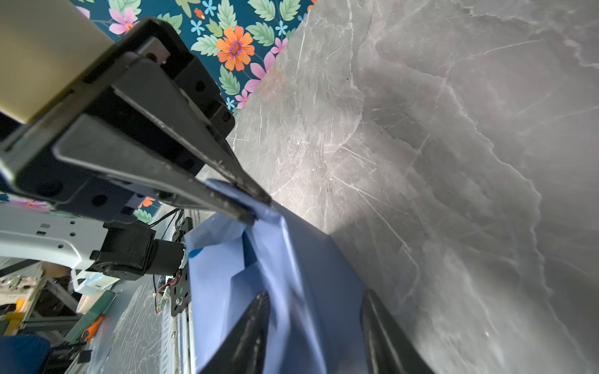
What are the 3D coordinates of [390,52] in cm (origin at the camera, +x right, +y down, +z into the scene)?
(11.3, -17.8, 30.8)

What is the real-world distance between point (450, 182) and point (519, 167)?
0.049 m

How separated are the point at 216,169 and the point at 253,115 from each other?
463mm

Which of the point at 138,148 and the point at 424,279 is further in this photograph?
the point at 424,279

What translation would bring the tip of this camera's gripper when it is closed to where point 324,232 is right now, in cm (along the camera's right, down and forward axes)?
(1.5, 1.0, 17.1)

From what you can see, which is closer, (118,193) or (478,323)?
(118,193)

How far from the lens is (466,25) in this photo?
0.248 m

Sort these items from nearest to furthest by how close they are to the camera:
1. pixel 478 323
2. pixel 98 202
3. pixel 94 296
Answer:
pixel 98 202 → pixel 478 323 → pixel 94 296

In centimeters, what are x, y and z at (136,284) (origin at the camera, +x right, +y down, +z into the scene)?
(-49.3, 26.9, 57.7)

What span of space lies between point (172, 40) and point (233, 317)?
139 millimetres

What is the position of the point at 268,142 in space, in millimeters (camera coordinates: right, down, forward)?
(-92, -74, 428)

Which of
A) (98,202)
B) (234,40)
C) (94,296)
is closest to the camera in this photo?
(98,202)

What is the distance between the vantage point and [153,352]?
0.405 metres

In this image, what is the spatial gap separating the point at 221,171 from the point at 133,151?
35mm

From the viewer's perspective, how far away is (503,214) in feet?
0.550

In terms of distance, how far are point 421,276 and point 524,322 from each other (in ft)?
0.217

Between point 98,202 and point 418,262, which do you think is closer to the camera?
point 98,202

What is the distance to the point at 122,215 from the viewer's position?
5.17 inches

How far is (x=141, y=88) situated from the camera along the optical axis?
9.2 cm

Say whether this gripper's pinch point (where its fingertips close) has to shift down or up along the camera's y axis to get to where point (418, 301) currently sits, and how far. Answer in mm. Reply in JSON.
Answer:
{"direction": "down", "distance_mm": 48}

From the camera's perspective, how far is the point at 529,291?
0.474 feet

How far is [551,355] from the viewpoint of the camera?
130 millimetres

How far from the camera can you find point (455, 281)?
171 mm

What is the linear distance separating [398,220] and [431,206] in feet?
0.108

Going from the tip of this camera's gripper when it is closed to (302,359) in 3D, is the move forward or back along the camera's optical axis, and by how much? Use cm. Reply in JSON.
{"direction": "back", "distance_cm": 2.1}

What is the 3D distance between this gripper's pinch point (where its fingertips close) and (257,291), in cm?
2.5

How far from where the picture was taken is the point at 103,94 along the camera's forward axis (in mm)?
92
